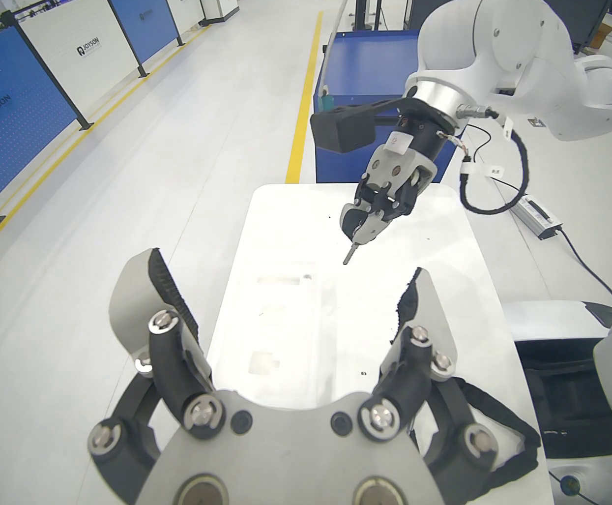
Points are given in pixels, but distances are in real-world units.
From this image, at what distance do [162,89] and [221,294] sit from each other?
3220mm

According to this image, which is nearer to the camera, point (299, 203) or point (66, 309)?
point (299, 203)

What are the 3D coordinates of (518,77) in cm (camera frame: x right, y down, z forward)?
(21.1, -17.2, 22.2)

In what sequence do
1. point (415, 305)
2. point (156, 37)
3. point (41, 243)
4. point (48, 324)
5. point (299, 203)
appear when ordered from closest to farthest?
1. point (415, 305)
2. point (299, 203)
3. point (48, 324)
4. point (41, 243)
5. point (156, 37)

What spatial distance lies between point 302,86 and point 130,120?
194.8 cm

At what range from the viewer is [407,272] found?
1.791ft

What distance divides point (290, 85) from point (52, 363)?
304.9cm

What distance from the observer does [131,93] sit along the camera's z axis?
115.86 inches

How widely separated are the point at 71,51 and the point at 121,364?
342.0 cm

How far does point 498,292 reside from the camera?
1.128 m

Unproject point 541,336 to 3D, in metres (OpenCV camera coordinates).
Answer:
(0.700, 0.248, 0.675)

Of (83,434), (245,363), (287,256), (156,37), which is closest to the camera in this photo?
(245,363)

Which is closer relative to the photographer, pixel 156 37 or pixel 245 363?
pixel 245 363

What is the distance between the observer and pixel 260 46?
135.48 inches

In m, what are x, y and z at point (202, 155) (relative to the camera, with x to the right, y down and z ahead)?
(-0.871, -0.815, 1.924)

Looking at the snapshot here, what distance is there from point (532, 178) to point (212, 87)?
3238 mm

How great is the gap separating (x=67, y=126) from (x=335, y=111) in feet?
11.703

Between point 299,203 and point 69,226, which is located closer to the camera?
point 299,203

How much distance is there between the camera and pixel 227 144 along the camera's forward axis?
198.5 cm

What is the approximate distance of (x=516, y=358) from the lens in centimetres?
42.6

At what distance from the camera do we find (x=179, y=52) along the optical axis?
375.9cm

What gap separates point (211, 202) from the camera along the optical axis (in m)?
1.594

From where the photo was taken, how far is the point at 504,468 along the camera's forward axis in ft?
1.051
